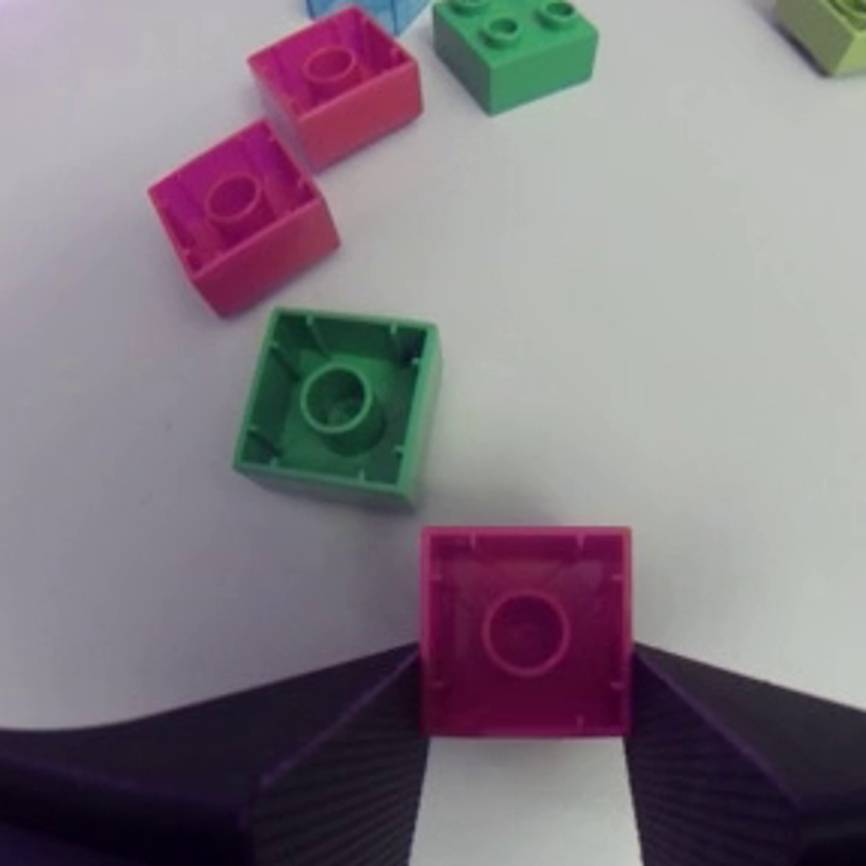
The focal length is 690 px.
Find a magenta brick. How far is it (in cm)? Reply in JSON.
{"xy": [524, 587], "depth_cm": 10.4}
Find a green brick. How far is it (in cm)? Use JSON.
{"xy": [512, 31], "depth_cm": 14.1}
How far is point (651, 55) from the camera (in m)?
0.17
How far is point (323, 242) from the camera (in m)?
0.14
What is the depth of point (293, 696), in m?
0.07
